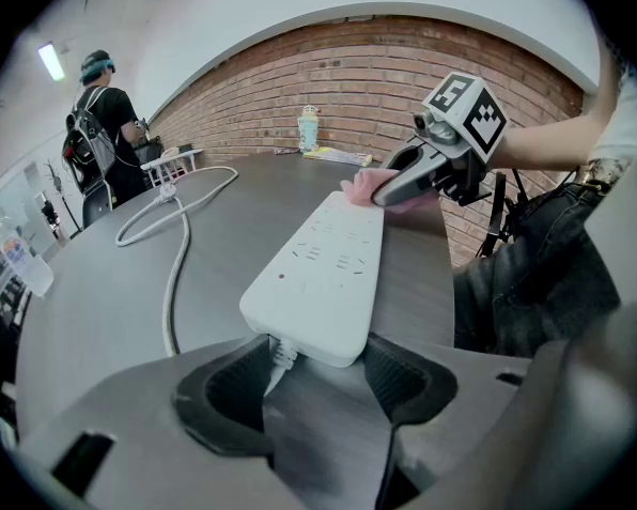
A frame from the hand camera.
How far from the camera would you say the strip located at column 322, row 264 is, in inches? Estimated at 4.5in.
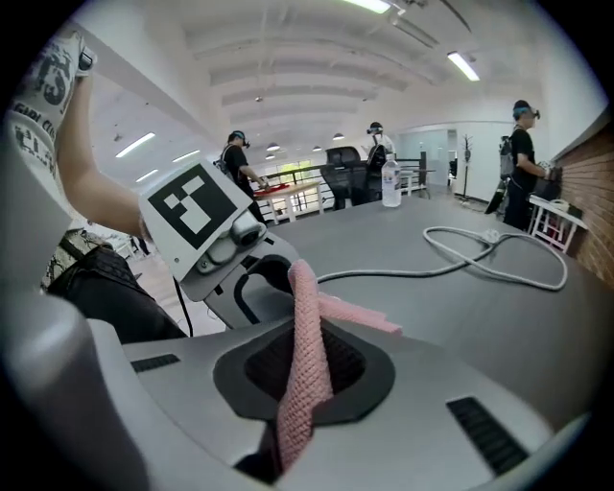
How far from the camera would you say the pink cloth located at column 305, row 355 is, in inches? Estimated at 2.7in.
